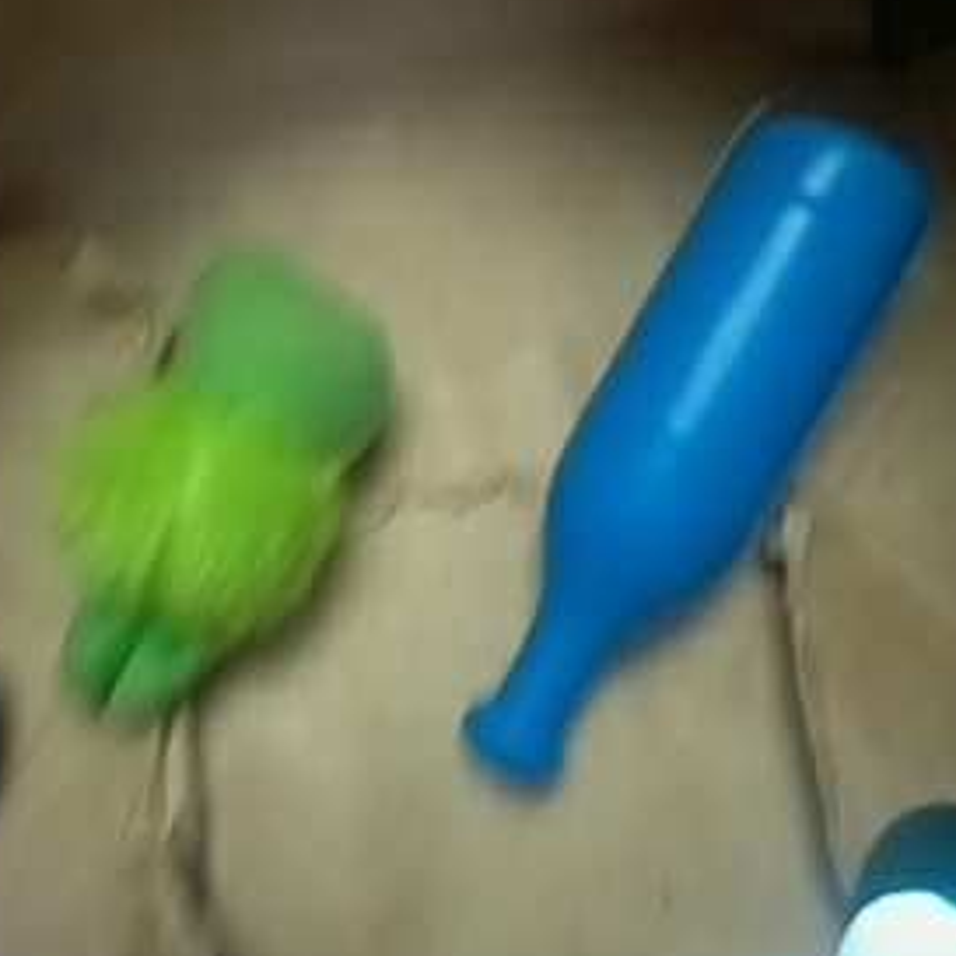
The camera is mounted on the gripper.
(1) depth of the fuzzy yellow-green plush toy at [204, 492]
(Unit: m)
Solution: 0.172 m
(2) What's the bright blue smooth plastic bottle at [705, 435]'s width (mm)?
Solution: 33 mm
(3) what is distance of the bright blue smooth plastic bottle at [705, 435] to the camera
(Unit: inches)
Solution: 6.9 in
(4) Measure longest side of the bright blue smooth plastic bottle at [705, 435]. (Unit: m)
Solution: 0.115 m
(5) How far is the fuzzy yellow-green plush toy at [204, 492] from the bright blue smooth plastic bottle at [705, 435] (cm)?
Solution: 7.6 cm
